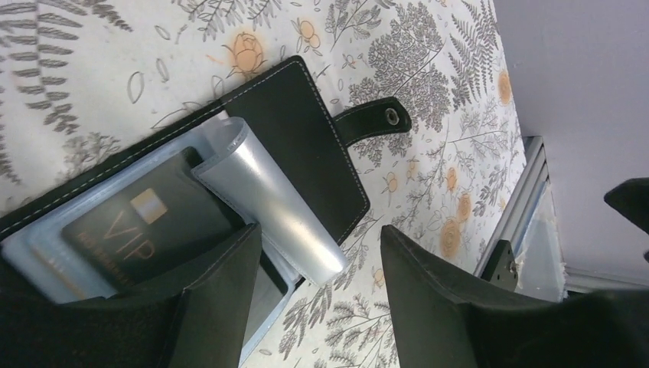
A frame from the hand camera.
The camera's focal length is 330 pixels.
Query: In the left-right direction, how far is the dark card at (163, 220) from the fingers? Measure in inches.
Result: left: 2
